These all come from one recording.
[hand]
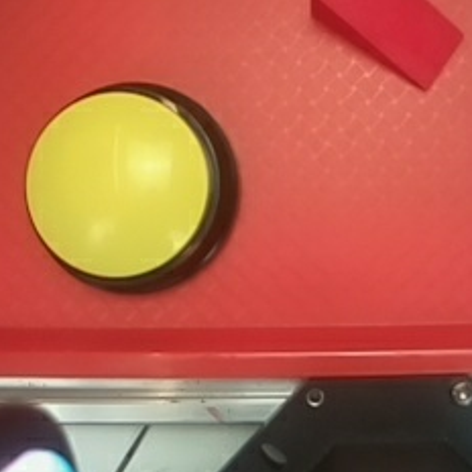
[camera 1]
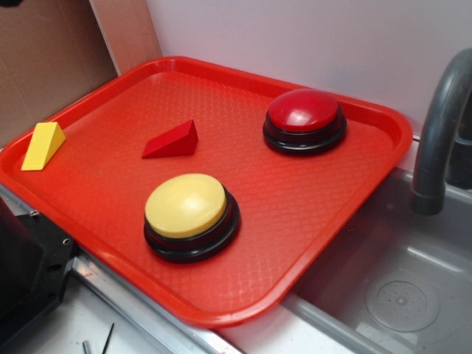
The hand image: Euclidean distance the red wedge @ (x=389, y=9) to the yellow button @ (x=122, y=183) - 12.5 cm.
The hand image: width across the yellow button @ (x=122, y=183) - 7.0 cm.
